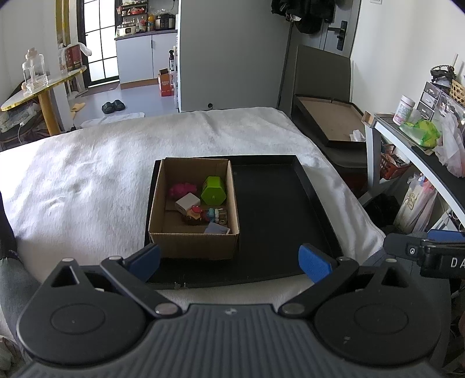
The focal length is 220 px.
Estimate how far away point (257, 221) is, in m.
0.463
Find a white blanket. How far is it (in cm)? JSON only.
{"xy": [87, 174], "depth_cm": 54.2}
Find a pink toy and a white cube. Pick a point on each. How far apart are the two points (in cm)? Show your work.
Pink toy: at (178, 190), depth ~ 45.8 cm
White cube: at (187, 202), depth ~ 44.2 cm
Difference in the image plane ~ 3.3 cm
Depth difference = 45.8 - 44.2 = 1.6 cm
Distance = sqrt(difference in the image plane**2 + depth difference**2) = sqrt(3.3**2 + 1.6**2) = 3.7 cm
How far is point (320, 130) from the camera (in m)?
0.752
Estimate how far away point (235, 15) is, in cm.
120.6
